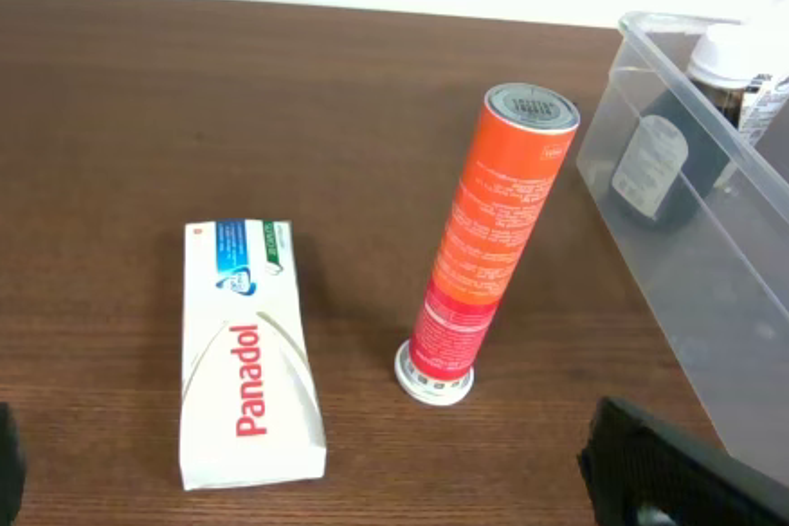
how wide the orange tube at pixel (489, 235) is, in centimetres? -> 2.7
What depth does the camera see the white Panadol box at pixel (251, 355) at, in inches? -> 8.9
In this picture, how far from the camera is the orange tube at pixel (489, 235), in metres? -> 0.189
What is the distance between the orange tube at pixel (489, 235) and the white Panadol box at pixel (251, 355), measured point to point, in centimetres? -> 10.0
